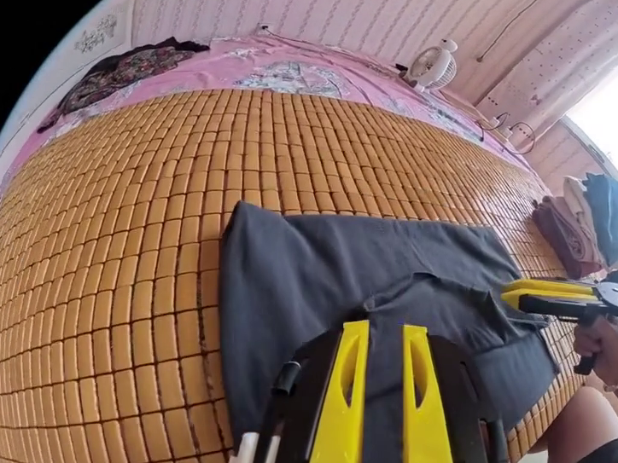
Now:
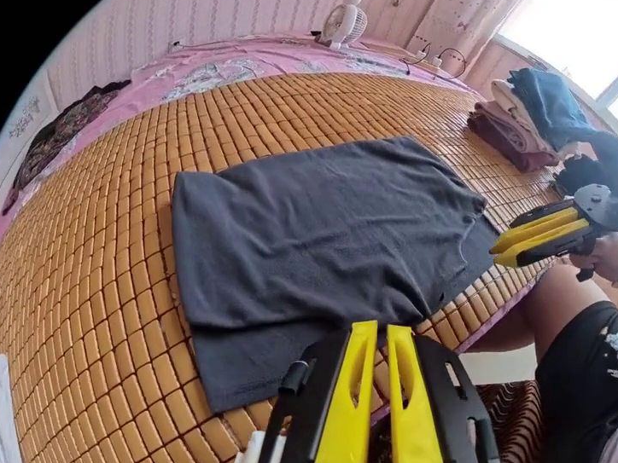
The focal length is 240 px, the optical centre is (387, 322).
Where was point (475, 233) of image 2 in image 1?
[532, 358]
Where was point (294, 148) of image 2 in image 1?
[376, 209]
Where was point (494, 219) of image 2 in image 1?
[548, 340]
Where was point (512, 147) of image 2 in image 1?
[570, 254]
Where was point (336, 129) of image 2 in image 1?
[420, 195]
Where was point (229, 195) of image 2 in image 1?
[301, 260]
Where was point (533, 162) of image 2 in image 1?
[584, 271]
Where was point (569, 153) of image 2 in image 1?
[616, 268]
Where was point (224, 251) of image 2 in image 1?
[285, 345]
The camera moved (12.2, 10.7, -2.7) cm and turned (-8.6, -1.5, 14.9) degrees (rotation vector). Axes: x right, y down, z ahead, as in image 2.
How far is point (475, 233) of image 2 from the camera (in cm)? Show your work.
Same point in image 1: (532, 358)
Lens distortion: too large to triangulate
Depth by eye ~ 43.8 cm
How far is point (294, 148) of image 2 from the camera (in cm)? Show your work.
Same point in image 1: (376, 209)
Lens distortion: too large to triangulate
Depth by eye ~ 37.6 cm
